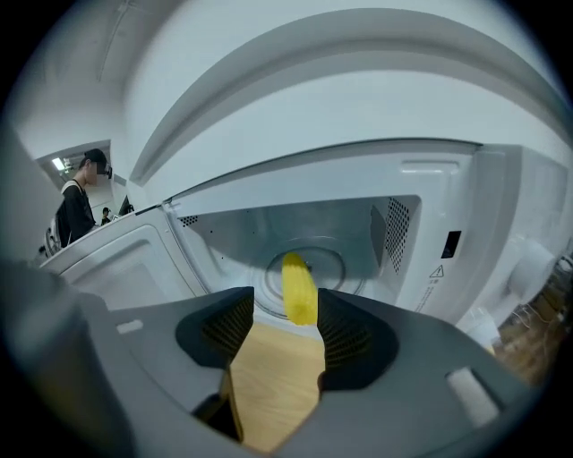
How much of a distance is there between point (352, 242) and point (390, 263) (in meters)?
0.20

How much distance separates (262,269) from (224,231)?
128 mm

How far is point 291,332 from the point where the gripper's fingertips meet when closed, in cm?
14.5

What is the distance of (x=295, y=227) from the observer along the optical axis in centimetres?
40.8

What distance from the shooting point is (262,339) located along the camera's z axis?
19.8 centimetres

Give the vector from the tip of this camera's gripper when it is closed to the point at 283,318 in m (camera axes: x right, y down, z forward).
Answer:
(0.001, 0.094, 0.085)

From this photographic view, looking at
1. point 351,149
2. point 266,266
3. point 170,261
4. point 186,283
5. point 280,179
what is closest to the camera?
point 351,149

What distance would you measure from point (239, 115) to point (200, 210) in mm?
614

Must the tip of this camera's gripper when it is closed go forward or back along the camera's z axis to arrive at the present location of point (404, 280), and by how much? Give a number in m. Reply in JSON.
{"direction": "back", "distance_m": 0.020}

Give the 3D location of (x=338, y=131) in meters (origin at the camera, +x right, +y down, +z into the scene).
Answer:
(0.029, -0.054, 0.065)

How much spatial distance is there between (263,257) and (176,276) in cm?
21.3

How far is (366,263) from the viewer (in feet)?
0.81

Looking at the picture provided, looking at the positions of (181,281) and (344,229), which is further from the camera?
(344,229)

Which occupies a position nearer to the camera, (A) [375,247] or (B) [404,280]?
(B) [404,280]

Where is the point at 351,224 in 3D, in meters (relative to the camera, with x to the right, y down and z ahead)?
(0.167, -0.007, 0.331)

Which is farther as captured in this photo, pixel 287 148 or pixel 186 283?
pixel 186 283

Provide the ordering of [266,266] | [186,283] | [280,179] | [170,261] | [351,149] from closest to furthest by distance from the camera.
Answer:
[351,149], [280,179], [170,261], [186,283], [266,266]

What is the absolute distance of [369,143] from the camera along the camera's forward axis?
62mm

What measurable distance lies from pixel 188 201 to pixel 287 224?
0.30 meters

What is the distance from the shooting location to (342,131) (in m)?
0.06

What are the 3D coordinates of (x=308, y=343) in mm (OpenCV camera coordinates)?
(35, 191, 180)

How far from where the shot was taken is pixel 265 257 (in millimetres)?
355

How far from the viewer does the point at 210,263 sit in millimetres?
236

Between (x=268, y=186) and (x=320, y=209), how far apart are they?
27.8 cm

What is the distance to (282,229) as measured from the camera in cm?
42.8

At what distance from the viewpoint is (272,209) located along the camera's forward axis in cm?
41.4

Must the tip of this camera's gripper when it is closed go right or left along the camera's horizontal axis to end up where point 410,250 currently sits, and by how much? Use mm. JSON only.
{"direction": "right", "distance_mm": 99}
